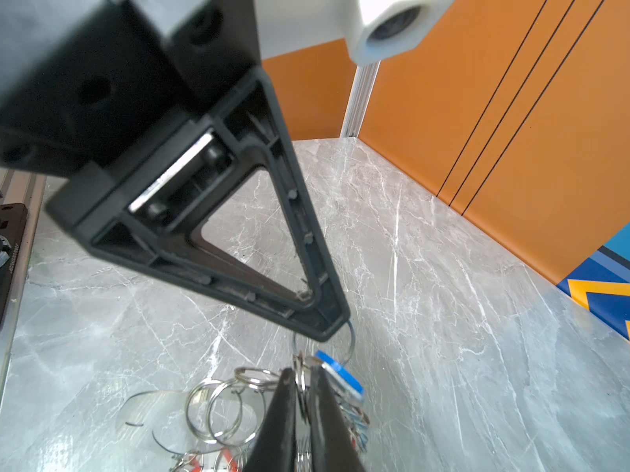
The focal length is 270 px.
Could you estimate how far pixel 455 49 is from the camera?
562 millimetres

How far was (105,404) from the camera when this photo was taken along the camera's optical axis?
222 mm

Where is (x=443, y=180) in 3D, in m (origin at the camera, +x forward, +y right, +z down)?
(0.647, 0.306, -0.126)

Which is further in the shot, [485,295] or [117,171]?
[485,295]

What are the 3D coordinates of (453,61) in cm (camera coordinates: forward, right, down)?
(57.2, 29.4, -34.9)

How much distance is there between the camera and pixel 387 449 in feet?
0.81

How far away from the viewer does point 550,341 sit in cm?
38.6

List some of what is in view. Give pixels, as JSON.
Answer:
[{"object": "thin wire ring", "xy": [352, 341]}, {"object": "split rings", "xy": [245, 374]}]

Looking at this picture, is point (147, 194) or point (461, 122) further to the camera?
point (461, 122)

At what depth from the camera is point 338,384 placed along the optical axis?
110 millimetres

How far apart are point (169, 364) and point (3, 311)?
0.18 metres

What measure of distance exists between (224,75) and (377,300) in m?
0.35

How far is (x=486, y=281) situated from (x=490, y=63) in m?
0.39

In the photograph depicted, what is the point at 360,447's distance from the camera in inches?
8.66

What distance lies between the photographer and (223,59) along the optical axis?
0.06m

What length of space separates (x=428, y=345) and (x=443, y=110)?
1.655 ft

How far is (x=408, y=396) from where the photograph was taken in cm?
28.6

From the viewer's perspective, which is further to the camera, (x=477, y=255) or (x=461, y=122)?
(x=461, y=122)
